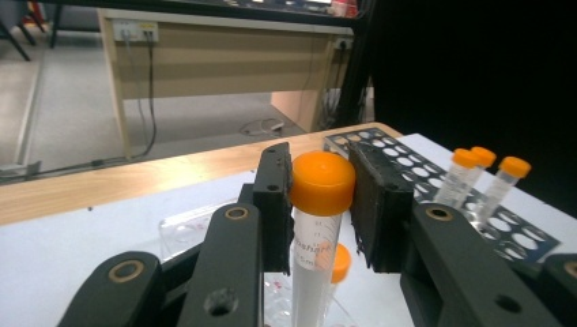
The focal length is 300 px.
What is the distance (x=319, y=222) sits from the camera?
10.1 centimetres

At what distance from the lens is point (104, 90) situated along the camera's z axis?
91.46 inches

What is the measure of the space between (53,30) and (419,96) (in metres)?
3.695

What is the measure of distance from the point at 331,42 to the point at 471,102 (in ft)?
2.890

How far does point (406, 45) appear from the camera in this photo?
131.2 cm

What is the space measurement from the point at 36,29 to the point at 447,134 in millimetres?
4226

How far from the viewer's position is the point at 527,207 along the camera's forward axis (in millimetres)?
446

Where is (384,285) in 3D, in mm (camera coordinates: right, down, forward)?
(95, 121, 293)

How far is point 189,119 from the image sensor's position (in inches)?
81.88

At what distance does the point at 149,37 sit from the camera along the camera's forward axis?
1281 millimetres

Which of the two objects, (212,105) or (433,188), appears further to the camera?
(212,105)

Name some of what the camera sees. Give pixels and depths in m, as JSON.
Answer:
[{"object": "orange-capped tube", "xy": [323, 184], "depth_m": 0.095}]

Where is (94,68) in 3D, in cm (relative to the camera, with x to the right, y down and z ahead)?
(-180.1, -88.0, 272.1)

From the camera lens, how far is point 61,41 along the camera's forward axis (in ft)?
10.806

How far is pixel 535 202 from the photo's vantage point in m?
0.464

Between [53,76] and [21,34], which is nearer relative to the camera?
[53,76]

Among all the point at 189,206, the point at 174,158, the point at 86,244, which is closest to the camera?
the point at 86,244

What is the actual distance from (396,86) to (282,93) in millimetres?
1066
